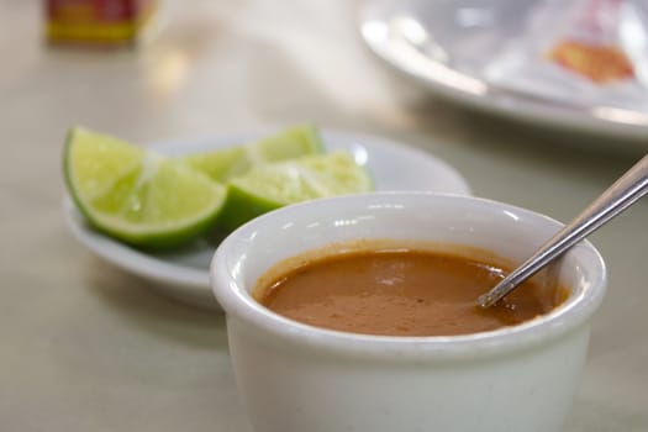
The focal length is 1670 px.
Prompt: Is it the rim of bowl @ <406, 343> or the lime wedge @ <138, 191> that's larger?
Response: the rim of bowl

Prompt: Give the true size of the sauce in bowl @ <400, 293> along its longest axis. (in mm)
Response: 81 mm

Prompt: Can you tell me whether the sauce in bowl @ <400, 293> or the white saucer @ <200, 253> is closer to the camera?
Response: the sauce in bowl

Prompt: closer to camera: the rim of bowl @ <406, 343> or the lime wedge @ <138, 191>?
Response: the rim of bowl

